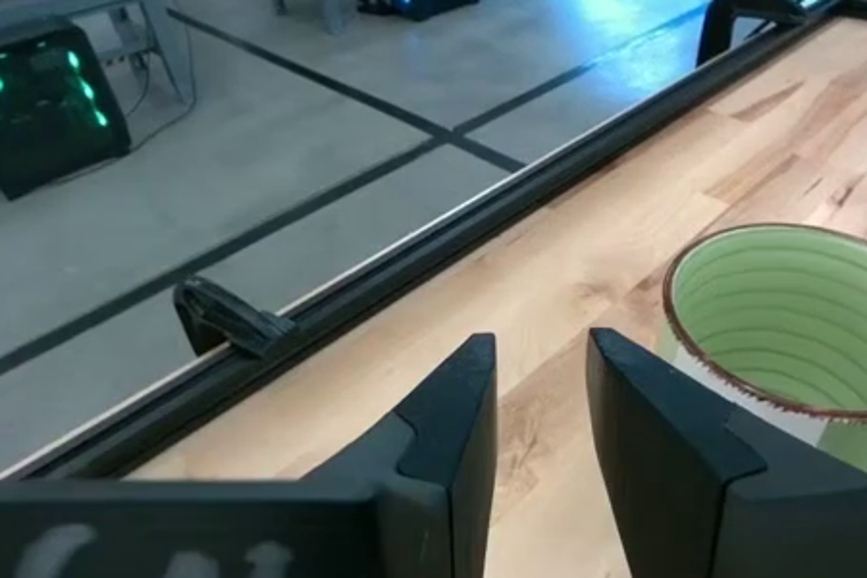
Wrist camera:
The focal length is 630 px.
Give me the fingertip distance to the green mug.
Answer:
Close to 168 millimetres.
Give me the fingertip distance to the black frame rail.
Answer:
Close to 254 millimetres.
